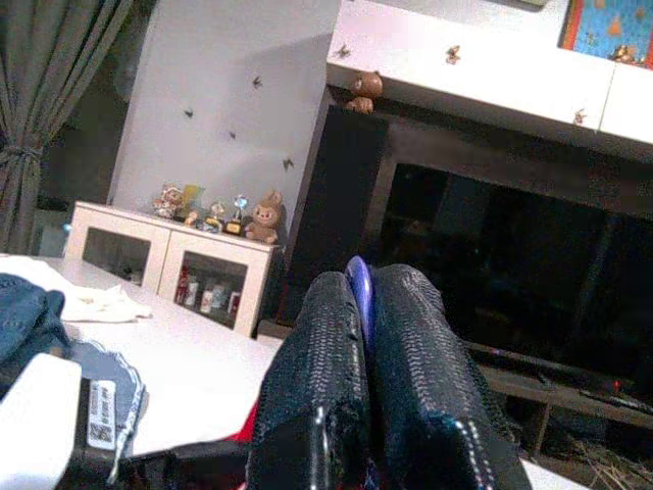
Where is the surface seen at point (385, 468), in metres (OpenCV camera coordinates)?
(0.009, 0.033, 0.060)

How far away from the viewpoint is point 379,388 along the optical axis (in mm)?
64

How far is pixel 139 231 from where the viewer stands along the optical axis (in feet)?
4.512

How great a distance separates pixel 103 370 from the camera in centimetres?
62.1

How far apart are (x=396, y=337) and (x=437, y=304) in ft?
0.052

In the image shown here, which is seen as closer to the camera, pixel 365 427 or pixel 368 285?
pixel 365 427

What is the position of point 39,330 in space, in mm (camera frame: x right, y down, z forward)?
(-421, 130, 602)

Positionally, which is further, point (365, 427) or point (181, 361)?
point (181, 361)

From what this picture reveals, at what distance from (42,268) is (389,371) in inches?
47.25

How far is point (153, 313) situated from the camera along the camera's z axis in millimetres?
953

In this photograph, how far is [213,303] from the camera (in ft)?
4.887

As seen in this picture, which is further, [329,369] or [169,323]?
[169,323]

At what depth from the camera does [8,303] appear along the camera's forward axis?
577 millimetres

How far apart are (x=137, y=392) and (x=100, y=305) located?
390mm

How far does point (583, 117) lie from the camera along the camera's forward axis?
1446mm

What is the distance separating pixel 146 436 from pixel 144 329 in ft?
1.337

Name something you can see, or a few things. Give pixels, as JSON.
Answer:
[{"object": "label", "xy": [98, 427]}]

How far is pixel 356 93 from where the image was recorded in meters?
1.396
